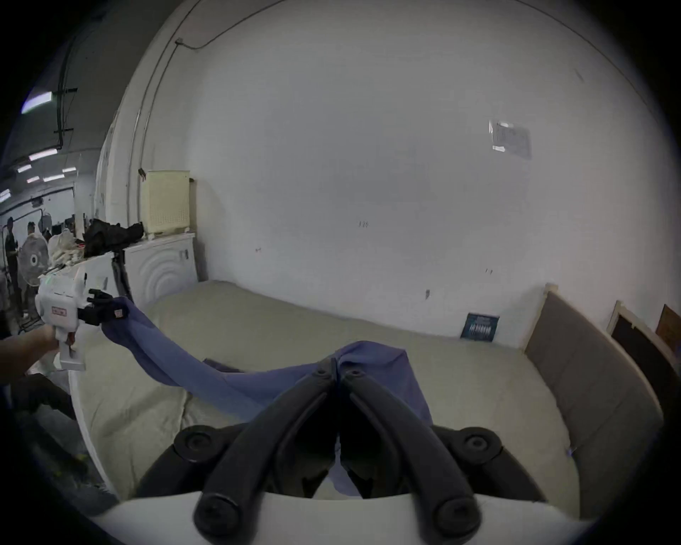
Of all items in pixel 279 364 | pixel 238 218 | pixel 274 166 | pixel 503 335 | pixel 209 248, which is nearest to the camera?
pixel 279 364

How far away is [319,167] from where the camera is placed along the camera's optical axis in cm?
93.2

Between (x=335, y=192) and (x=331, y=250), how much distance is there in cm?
29.5

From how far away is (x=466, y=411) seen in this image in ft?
1.32

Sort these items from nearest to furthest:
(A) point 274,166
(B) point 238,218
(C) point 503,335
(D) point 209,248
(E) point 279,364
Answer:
(E) point 279,364
(C) point 503,335
(A) point 274,166
(B) point 238,218
(D) point 209,248

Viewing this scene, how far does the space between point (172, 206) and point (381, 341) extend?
5.497ft

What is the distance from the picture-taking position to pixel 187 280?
124.9 cm

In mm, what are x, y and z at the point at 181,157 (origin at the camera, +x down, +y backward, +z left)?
(-1076, -1283, 1480)

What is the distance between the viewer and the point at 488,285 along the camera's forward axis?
80.3cm

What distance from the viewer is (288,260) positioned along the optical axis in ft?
3.74

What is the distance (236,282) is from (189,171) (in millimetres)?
1002

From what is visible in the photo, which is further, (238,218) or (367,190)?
(238,218)

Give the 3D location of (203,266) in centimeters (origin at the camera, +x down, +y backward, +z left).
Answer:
(-5.5, -148.9, 118.5)

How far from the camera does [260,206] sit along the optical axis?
111.2 cm

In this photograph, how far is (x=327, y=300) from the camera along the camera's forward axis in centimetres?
111.6

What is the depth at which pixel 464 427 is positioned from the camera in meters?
0.35

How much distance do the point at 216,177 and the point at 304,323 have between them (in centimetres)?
122.6

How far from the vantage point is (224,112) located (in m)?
1.01

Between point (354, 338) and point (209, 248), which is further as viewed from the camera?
point (209, 248)

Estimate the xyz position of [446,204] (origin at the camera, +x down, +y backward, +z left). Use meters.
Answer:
(-0.303, -0.786, -0.471)

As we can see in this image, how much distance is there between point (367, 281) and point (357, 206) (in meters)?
0.37

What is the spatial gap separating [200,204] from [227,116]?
71.7cm

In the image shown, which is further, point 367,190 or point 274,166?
point 274,166
